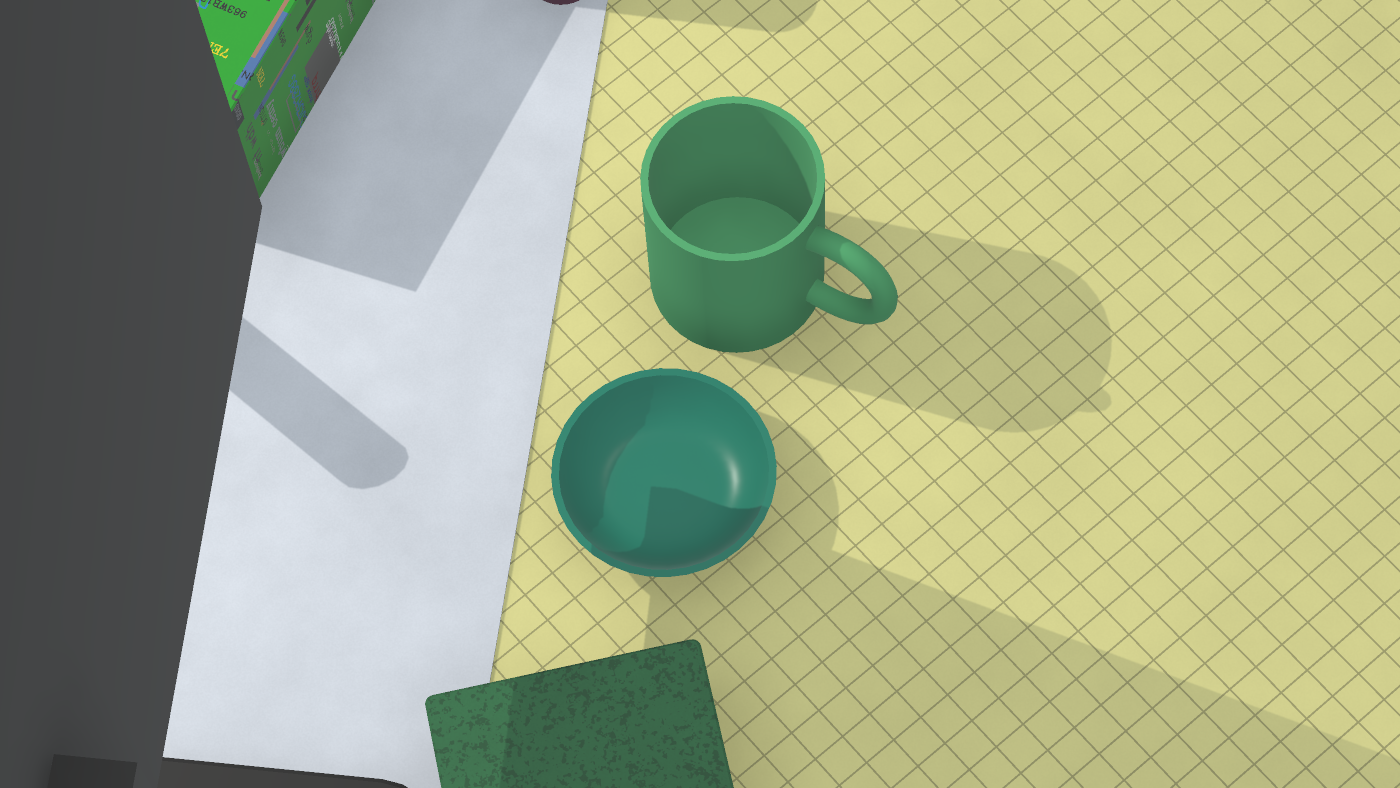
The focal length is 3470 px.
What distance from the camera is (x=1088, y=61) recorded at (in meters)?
1.42

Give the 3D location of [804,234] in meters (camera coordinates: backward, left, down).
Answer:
(-1.302, -0.039, -0.060)

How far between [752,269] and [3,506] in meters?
0.42

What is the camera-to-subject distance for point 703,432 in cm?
135.2

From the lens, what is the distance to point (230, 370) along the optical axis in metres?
1.22

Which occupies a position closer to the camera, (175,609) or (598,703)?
(175,609)

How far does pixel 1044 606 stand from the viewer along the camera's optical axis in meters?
1.32

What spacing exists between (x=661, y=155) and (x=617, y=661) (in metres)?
0.20

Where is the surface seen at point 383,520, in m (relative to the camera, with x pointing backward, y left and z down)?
(-1.346, 0.123, 0.049)

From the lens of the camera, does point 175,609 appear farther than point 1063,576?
No

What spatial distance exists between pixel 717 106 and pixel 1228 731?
305mm

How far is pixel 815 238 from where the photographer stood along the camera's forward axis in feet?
4.29

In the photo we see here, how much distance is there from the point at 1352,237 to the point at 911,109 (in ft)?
0.60

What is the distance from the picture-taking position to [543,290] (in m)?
1.38

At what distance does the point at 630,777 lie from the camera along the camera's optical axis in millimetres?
1264

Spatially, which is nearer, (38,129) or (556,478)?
(38,129)

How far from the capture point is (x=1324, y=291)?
1.37 m

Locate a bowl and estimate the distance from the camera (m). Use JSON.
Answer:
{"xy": [663, 472], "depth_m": 1.347}
